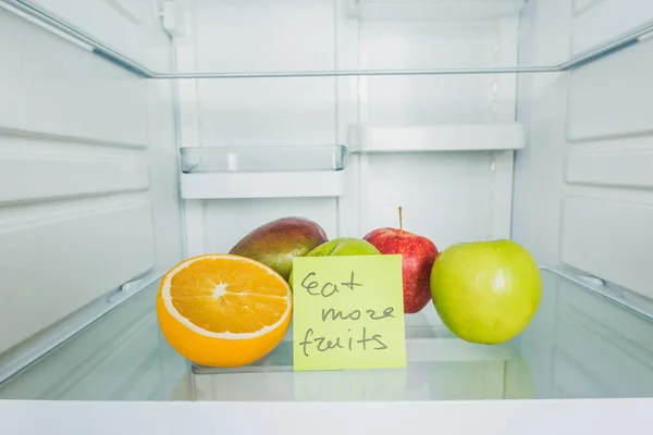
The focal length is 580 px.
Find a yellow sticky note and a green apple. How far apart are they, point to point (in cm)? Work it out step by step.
Yellow sticky note: at (348, 312), depth ≈ 39.6 cm
Green apple: at (485, 289), depth ≈ 39.9 cm
Offset in the image plane ≈ 9.6 cm
Depth offset = 39.9 - 39.6 = 0.3 cm
Total distance = √(offset in the image plane² + depth offset²) = √(9.6² + 0.3²) = 9.6 cm
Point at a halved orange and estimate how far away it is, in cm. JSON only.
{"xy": [223, 309], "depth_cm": 38.4}
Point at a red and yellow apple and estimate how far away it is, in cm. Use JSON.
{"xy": [410, 262], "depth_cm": 47.0}
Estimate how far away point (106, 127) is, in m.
0.55
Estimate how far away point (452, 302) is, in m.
0.42
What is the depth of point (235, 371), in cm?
39.8
